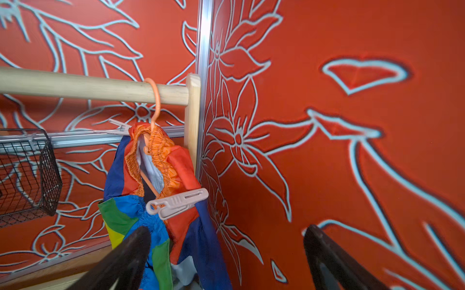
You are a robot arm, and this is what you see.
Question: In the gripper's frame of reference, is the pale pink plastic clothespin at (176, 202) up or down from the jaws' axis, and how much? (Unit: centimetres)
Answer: Down by 4.5 cm.

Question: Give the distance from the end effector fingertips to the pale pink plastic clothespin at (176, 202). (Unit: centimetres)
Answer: ~9.8 cm.

